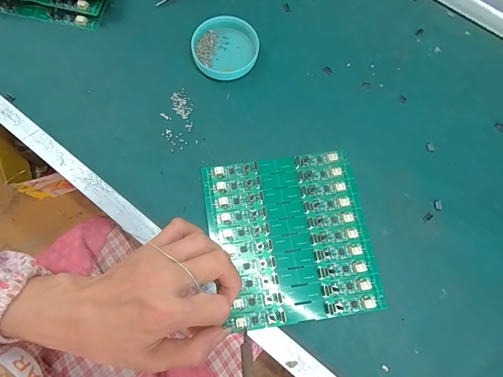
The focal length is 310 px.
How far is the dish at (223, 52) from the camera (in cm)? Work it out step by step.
Opposite edges: (190, 47), (259, 47)
Actual span ≈ 6.9 cm
Span in the image = 259 - 190 = 69 px
Distance = focal length · actual span / span in the image = 310 · 6.9 / 69 = 31.0 cm
